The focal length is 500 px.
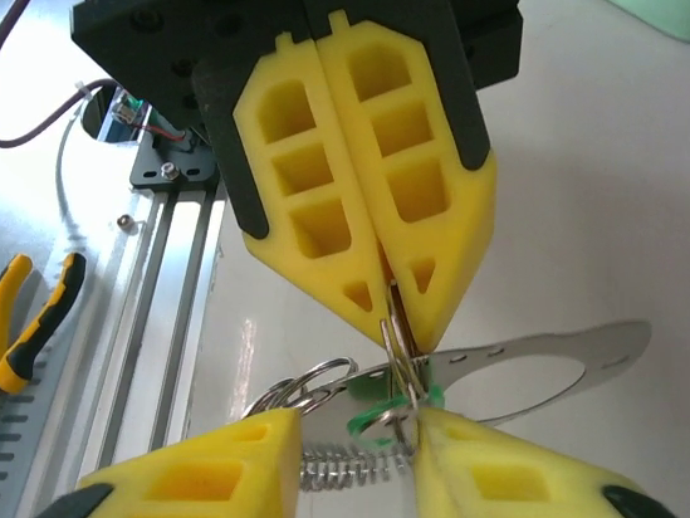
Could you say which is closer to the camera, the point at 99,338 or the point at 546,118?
the point at 99,338

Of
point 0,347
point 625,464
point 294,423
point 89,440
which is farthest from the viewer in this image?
point 0,347

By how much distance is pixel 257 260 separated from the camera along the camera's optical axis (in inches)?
13.27

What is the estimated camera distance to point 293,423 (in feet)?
0.286

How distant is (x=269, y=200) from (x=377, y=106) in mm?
28

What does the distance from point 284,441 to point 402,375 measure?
3.0 centimetres

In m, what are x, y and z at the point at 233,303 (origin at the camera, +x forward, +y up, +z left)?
(0.323, -0.029, 0.073)

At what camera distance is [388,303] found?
94 mm

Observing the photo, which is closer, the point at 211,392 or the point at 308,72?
the point at 308,72

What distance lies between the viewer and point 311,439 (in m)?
0.112

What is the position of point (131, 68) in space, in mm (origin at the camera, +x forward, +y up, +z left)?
(116, 45, 50)

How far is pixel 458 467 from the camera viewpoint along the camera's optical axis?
0.069 metres

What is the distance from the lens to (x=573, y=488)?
63mm

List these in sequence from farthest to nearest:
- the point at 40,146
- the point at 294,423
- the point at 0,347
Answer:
the point at 40,146, the point at 0,347, the point at 294,423

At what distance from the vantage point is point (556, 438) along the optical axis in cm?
25.8

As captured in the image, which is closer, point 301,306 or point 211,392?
point 211,392

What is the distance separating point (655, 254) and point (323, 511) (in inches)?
9.82

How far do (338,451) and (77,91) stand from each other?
46.8 cm

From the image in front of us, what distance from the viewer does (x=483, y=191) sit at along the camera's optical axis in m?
0.092

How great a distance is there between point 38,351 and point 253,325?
0.446 feet

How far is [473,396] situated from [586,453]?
6.2 centimetres

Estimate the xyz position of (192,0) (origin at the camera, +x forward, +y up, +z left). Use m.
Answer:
(0.105, 0.055, 0.033)

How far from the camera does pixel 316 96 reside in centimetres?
9.6
